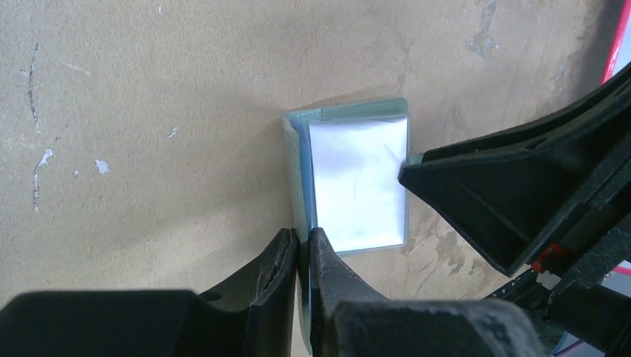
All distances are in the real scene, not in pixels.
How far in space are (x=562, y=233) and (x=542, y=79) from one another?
0.212m

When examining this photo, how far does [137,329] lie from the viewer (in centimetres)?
3.0

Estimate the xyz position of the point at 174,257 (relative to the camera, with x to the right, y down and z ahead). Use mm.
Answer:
(-83, 43, 182)

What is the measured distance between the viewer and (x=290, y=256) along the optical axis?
0.357 ft

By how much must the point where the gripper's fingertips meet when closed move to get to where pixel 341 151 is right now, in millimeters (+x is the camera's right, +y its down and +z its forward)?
(21, -43, 44)

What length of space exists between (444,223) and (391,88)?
12.8cm

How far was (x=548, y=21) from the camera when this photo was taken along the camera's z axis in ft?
0.901

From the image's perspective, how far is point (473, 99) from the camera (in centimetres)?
25.6

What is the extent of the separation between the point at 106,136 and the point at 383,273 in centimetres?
20.9

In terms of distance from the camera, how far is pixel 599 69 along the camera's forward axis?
0.323m

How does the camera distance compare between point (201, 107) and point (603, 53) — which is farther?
point (603, 53)

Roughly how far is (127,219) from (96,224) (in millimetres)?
14

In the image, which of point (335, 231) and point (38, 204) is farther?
point (335, 231)

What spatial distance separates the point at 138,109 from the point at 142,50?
28 millimetres

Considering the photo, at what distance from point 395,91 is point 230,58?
113mm

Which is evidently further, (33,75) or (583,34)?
(583,34)

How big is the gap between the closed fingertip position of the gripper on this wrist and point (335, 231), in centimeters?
6.5

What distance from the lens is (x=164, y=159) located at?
0.551 feet

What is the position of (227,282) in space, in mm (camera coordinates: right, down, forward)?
(-24, 26, 82)

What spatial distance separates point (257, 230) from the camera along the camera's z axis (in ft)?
0.657

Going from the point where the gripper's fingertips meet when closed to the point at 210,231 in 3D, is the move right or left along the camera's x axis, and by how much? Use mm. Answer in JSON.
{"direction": "left", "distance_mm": 57}

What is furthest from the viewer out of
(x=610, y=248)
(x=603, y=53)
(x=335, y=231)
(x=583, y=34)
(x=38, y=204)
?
(x=603, y=53)

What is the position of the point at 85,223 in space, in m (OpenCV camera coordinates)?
(-0.117, 0.021, 0.159)

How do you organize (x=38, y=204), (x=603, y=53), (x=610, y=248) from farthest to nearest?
(x=603, y=53) > (x=38, y=204) > (x=610, y=248)

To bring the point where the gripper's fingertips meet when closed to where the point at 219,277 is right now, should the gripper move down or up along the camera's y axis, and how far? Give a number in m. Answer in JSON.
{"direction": "down", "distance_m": 0.034}

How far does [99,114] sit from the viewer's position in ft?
0.495

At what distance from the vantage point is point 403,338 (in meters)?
0.030
